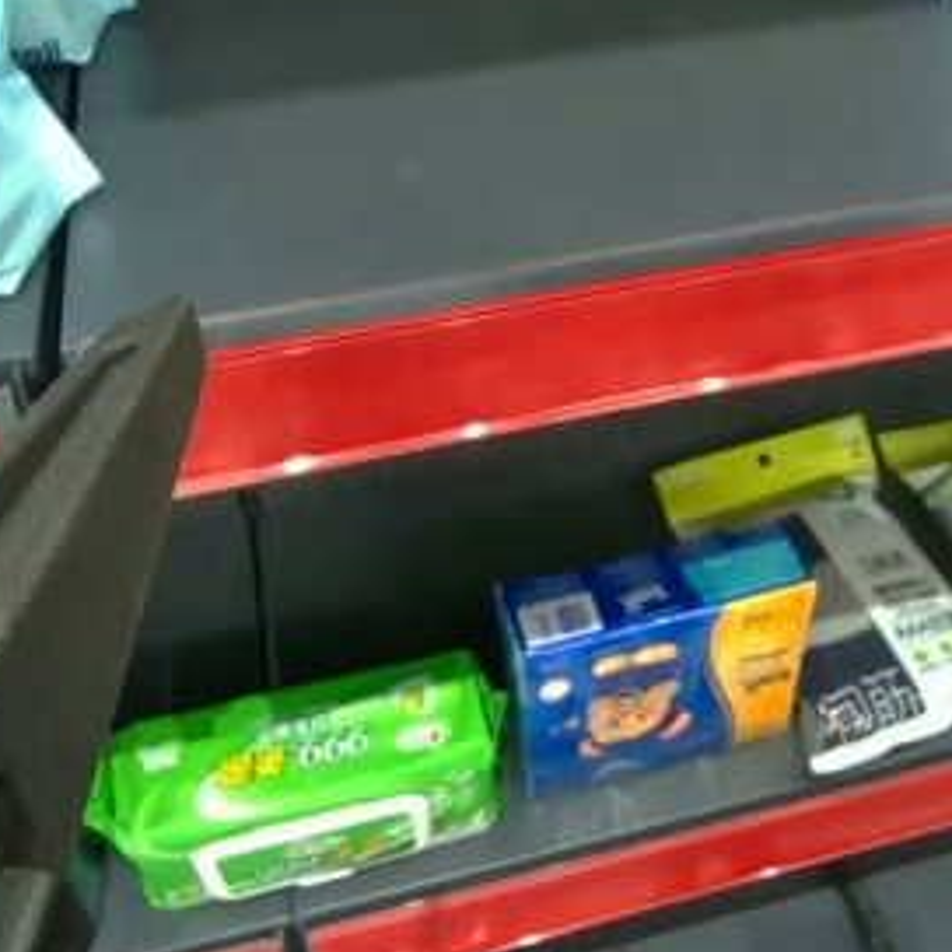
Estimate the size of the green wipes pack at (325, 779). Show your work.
True span ≈ 19.4 cm
Edges: (98, 830), (495, 742)
Span in the image = √((495 - 98)² + (830 - 742)²) = 407 px
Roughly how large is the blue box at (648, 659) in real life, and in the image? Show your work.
True span ≈ 15.9 cm
Edges: (514, 693), (810, 620)
Span in the image = √((810 - 514)² + (693 - 620)²) = 305 px
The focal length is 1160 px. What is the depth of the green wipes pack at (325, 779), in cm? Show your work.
Depth = focal length × true span / span in the image = 1160 × 19.4 / 407 = 55.3 cm
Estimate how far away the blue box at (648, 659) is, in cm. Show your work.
Depth = focal length × true span / span in the image = 1160 × 15.9 / 305 = 60.5 cm
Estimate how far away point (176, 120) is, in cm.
40.8
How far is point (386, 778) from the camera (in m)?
0.565
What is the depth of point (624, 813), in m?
0.645
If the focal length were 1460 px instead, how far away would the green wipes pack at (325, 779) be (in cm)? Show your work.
Depth = focal length × true span / span in the image = 1460 × 19.4 / 407 = 69.6 cm
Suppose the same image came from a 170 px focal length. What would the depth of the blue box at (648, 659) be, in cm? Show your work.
Depth = focal length × true span / span in the image = 170 × 15.9 / 305 = 8.9 cm
